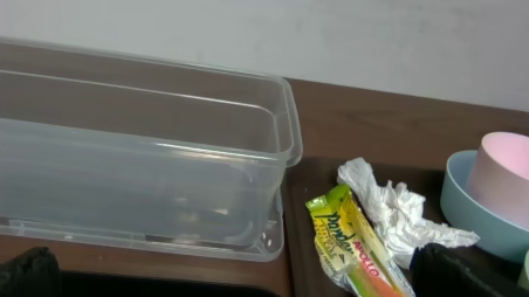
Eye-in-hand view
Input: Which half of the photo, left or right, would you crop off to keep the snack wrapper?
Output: Left
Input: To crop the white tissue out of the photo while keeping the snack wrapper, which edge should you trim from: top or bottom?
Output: Top
